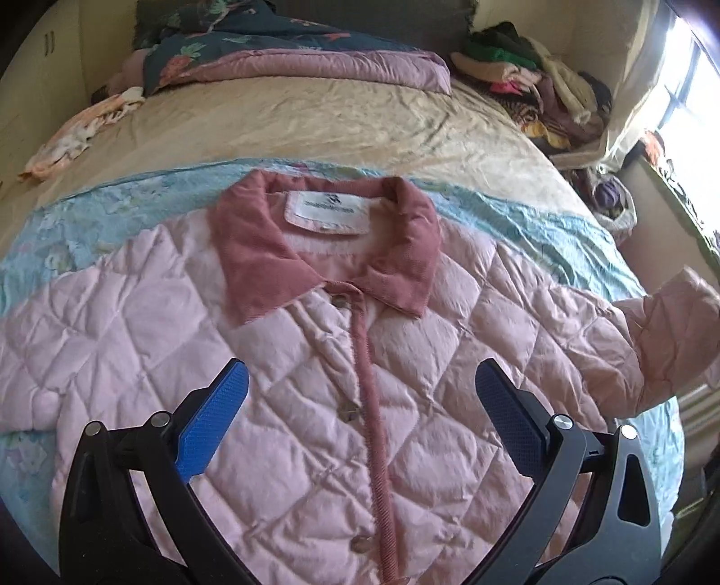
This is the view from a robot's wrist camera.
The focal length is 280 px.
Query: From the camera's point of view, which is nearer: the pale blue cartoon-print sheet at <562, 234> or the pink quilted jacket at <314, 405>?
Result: The pink quilted jacket.
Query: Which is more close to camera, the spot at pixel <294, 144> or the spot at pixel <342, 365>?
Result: The spot at pixel <342, 365>.
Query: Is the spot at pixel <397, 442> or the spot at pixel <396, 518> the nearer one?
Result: The spot at pixel <396, 518>.
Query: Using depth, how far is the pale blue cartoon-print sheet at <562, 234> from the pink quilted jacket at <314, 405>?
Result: 51.1 centimeters.
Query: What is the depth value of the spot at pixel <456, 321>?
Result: 23.9 centimeters.
